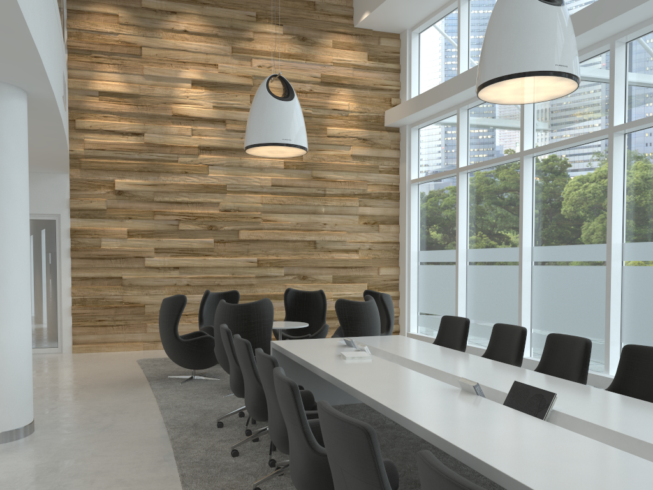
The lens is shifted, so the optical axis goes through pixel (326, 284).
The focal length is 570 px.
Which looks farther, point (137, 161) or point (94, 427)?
point (137, 161)

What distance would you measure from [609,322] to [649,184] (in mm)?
1683

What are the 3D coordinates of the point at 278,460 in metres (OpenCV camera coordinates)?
(-0.37, 1.38, 4.42)

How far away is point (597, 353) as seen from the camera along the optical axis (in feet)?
23.9

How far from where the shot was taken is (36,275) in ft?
31.8

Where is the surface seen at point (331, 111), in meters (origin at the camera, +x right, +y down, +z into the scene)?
(0.09, -3.35, 10.98)

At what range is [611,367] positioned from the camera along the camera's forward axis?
6.93 meters

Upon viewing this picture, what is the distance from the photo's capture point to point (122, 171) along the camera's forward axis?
993cm

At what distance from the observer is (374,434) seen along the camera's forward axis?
6.69 feet

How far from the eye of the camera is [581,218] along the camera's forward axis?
751cm

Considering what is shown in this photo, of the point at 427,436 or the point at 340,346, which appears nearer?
the point at 427,436

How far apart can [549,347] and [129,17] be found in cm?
900

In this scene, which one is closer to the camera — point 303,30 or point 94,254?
point 94,254

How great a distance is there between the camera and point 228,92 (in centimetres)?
1041

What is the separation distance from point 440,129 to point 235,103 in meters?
3.82

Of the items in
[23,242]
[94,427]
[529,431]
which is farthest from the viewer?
[94,427]

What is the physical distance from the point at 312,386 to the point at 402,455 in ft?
5.66

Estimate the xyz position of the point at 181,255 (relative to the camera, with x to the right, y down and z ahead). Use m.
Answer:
(-2.64, -0.52, 10.27)

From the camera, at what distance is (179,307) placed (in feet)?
23.5

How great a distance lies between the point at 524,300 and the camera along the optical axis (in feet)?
27.5

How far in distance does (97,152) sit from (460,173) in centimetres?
628

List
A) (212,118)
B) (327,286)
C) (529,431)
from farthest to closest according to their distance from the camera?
1. (327,286)
2. (212,118)
3. (529,431)

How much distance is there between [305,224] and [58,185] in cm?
440
